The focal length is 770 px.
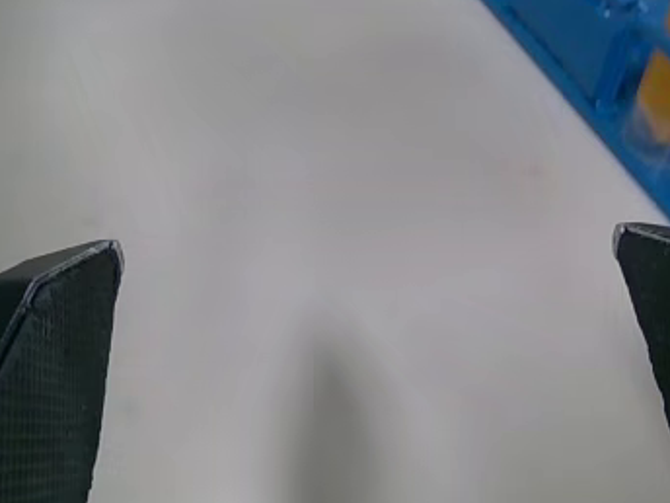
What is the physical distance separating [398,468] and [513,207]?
9.5 cm

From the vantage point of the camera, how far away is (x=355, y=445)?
0.550 feet

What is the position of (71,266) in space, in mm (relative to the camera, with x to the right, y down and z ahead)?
(-29, 2, 84)

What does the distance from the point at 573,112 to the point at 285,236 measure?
12.0cm

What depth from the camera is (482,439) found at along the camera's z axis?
0.171m

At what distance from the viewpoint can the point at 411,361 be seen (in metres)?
0.185

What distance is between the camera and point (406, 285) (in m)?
0.201

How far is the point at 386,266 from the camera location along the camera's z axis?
205 mm

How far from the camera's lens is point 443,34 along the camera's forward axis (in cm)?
29.2

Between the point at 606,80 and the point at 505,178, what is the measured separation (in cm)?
5.2

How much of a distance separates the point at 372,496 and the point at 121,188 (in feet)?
0.369

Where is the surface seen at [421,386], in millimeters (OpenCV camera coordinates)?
(20, 32, 180)

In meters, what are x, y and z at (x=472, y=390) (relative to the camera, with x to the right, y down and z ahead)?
(0.032, 0.032, 0.180)

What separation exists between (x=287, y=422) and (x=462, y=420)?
0.040 metres

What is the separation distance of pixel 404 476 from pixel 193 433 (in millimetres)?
46

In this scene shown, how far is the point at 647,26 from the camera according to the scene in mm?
231

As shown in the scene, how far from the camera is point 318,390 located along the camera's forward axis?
177mm

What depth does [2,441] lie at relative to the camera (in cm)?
6.5
